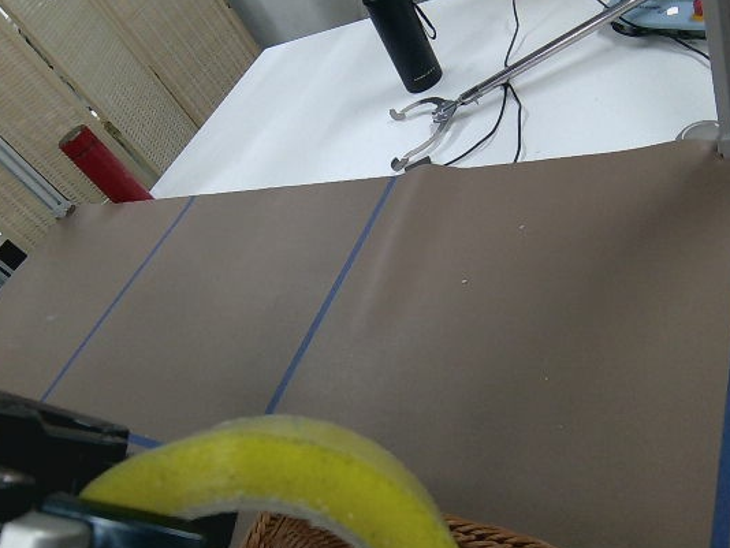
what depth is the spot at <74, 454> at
around 17.3 centimetres
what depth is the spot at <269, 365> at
around 66.8 centimetres
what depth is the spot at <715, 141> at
around 56.5 centimetres
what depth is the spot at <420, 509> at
around 13.6 centimetres
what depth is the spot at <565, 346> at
around 50.8 centimetres
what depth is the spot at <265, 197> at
around 92.1 centimetres
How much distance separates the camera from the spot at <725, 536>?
around 36.6 centimetres
